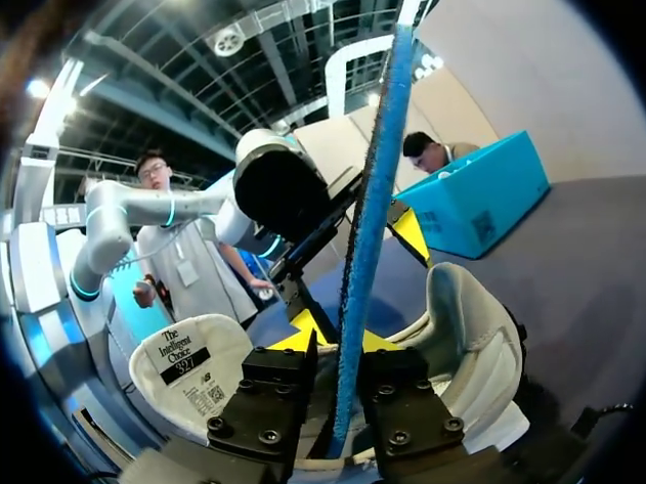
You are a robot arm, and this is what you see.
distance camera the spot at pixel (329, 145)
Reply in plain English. The distance between the camera and the spot at pixel (329, 145) comes out to 1.92 m.
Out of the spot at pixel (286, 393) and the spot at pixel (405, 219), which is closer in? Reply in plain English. Looking at the spot at pixel (286, 393) and the spot at pixel (405, 219), the camera sits closer to the spot at pixel (286, 393).
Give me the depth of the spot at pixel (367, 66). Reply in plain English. The estimated depth of the spot at pixel (367, 66) from the camera is 4.25 m.
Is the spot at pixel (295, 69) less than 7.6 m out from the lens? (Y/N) Y
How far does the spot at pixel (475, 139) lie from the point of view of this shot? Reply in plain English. From the lens, the spot at pixel (475, 139) is about 1.53 m away.
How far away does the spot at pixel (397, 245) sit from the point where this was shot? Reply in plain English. From where the picture was taken, the spot at pixel (397, 245) is about 0.66 m away.
